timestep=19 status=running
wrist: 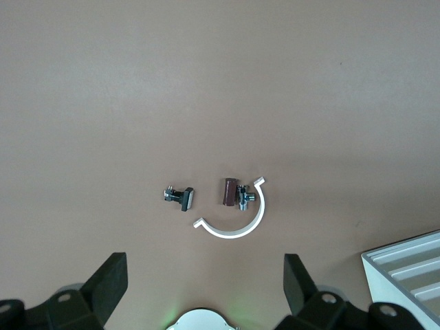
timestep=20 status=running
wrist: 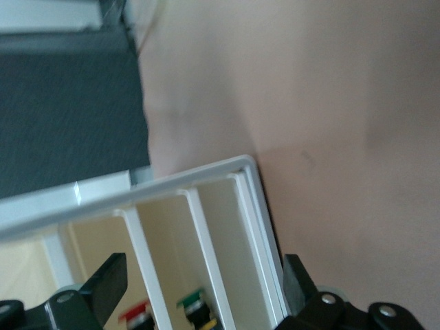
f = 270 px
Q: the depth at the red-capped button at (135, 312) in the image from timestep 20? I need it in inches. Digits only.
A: 11.0
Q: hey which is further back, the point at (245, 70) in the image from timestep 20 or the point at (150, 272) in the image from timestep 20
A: point at (245, 70) in the image from timestep 20
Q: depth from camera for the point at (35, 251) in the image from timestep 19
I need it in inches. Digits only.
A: 25.8
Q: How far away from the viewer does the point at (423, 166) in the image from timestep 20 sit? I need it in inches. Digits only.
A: 7.0
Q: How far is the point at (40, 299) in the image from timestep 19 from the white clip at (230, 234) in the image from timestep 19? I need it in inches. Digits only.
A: 20.6
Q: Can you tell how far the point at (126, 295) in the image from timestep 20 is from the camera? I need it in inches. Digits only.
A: 10.9
